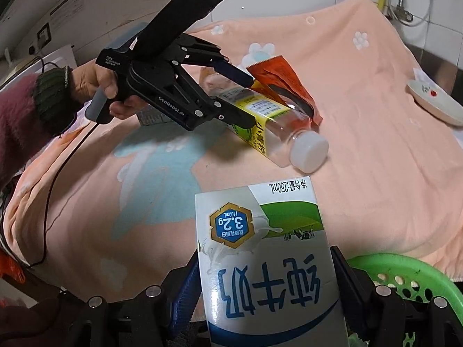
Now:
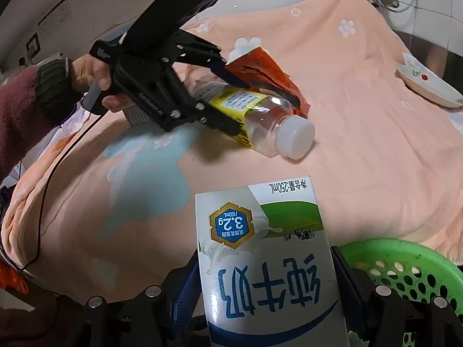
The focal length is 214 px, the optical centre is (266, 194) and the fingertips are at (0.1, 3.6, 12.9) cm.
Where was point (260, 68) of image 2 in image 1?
[280, 75]
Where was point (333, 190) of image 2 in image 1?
[342, 206]
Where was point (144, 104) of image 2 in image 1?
[162, 105]
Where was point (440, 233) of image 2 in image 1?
[439, 250]
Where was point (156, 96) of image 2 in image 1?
[175, 97]
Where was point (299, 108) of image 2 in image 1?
[312, 118]
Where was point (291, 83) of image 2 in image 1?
[306, 93]
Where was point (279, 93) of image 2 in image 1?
[295, 101]
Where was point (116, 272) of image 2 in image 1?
[124, 273]
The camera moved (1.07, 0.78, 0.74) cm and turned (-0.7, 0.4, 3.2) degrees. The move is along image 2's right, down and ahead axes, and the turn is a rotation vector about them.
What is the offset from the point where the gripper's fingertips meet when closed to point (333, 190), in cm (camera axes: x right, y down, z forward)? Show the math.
Match in image 1: (342, 206)
Lens distortion: small
With the camera's turn undone = (342, 206) rotated by (0.7, -0.4, -3.2) degrees = (341, 199)
Shift in y = 199 - 190 = 9 px, too small to triangulate
Estimated depth ~ 18.5 cm
Right of the camera ~ 6.0 cm
Down from the camera ~ -0.4 cm
From the fingertips = (right, down, depth) - fingertips = (6.0, -0.4, 18.5) - (0.1, 3.6, 12.9) = (5.9, -4.0, 5.6) cm
Would closing now pinch that exact spot? no
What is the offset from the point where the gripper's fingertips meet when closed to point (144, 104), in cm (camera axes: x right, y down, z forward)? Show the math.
Match in image 1: (162, 105)
Lens distortion: too large to triangulate
Estimated depth ~ 13.9 cm
Right of the camera ~ -9.7 cm
Down from the camera ~ -7.2 cm
From the fingertips = (right, down, depth) - fingertips = (-9.7, -7.2, 13.9) - (0.1, 3.6, 12.9) = (-9.8, -10.8, 1.0) cm
Would closing now pinch that exact spot? no
